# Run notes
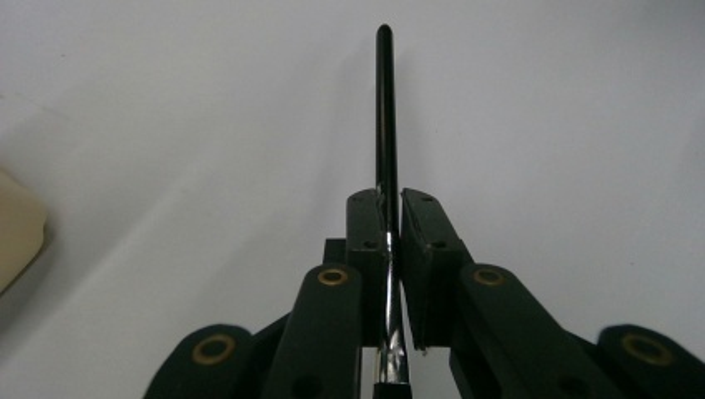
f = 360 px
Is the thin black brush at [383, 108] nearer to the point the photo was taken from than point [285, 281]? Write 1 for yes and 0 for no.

1

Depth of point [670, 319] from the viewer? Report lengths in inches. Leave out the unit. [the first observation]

5.1

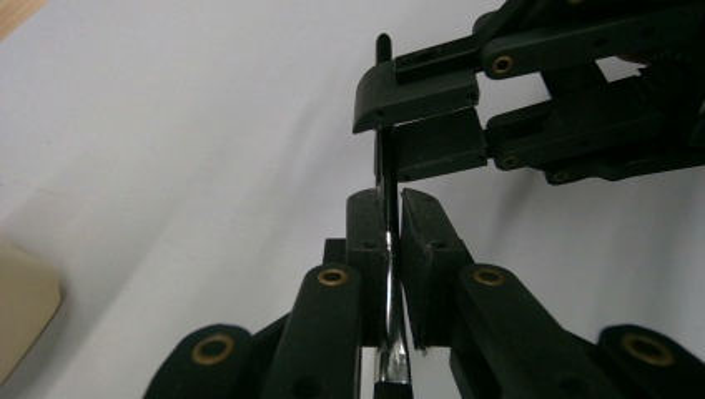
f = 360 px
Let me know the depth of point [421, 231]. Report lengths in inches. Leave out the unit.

3.2

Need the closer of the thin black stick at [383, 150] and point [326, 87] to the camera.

thin black stick at [383, 150]

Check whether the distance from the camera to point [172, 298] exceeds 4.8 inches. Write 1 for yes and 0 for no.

1

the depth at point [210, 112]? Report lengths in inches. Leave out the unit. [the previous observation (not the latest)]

6.9

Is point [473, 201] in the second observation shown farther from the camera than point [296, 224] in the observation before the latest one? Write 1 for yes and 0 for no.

1

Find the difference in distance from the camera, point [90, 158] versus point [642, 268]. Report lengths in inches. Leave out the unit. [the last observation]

1.8

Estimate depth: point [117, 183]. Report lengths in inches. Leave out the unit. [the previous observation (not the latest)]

6.4

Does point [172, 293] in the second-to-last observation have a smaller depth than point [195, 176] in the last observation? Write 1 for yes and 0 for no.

1

